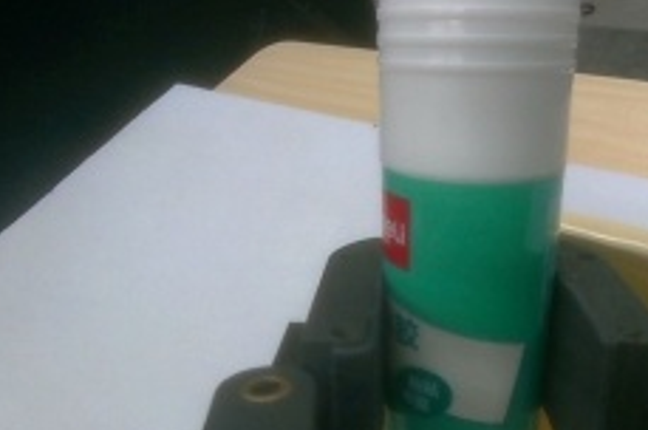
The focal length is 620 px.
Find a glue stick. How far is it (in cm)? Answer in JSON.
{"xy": [476, 7], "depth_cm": 7.1}
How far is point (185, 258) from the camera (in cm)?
32.9
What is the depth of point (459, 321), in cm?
8.2
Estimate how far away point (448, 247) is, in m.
0.080
